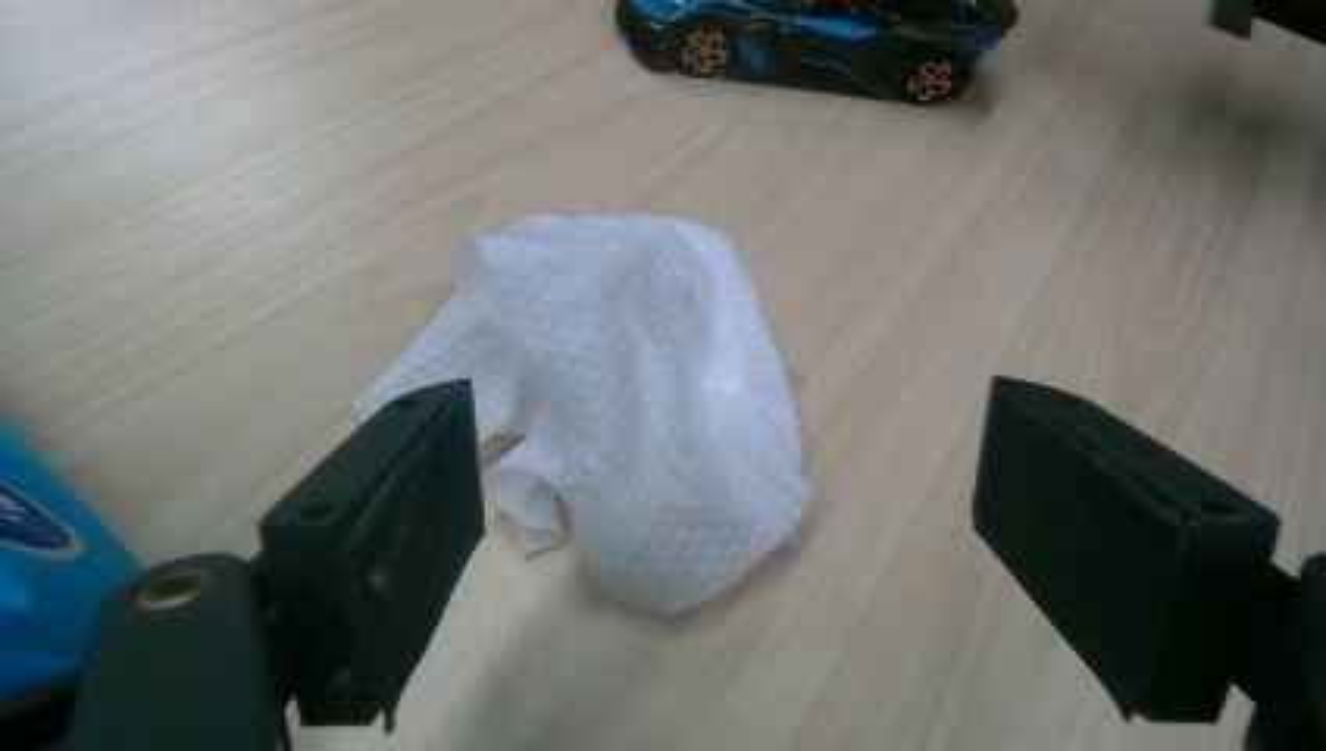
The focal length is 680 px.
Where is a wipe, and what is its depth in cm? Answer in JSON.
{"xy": [642, 424], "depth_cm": 14.0}
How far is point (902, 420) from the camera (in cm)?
18.0
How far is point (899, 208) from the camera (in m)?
0.231
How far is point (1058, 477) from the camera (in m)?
0.082
